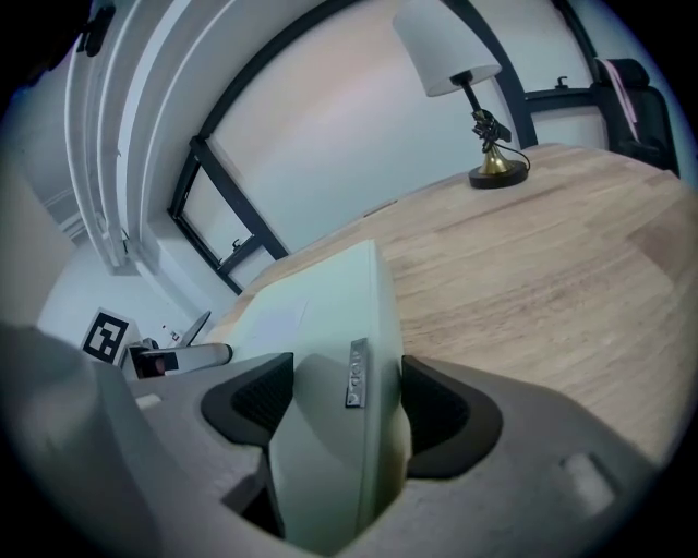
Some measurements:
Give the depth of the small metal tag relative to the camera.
Close to 0.076 metres.
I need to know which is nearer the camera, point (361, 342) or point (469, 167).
That's point (361, 342).
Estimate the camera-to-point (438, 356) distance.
Roughly 0.105 metres from the viewpoint.
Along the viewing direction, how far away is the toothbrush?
I can't tell, because I don't see any toothbrush.
